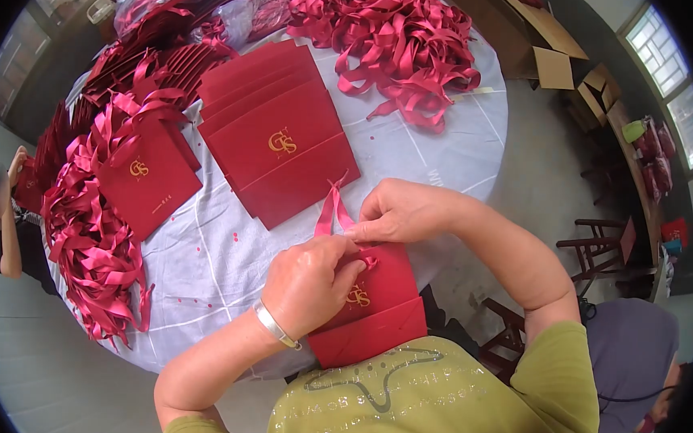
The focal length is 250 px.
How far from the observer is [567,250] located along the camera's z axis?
1299mm

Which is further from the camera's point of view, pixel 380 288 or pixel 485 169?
pixel 485 169

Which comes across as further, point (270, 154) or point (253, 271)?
point (253, 271)

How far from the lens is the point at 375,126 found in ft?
1.12

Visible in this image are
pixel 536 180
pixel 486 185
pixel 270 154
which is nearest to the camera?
pixel 270 154

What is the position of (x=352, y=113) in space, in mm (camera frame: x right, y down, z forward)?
(10, -152, 345)

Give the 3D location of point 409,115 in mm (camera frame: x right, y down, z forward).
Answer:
(95, -152, 341)

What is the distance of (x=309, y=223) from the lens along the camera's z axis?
12.12 inches

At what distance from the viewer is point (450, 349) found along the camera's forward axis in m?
0.24

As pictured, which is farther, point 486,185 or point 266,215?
point 486,185

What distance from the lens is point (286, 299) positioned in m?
0.20

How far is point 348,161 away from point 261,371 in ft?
0.96

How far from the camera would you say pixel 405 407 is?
18.3 cm

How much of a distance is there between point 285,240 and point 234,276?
82 millimetres

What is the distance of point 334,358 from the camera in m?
0.26

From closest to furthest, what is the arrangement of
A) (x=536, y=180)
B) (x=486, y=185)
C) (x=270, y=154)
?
(x=270, y=154) < (x=486, y=185) < (x=536, y=180)

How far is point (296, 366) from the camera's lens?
267mm

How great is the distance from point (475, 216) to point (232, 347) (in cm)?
25.6

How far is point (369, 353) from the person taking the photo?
0.872 ft

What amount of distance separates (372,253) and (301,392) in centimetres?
17.8

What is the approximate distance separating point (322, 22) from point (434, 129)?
28.0 centimetres

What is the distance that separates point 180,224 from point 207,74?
0.709ft

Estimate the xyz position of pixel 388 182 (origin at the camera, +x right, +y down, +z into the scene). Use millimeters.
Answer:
(44, -36, 255)
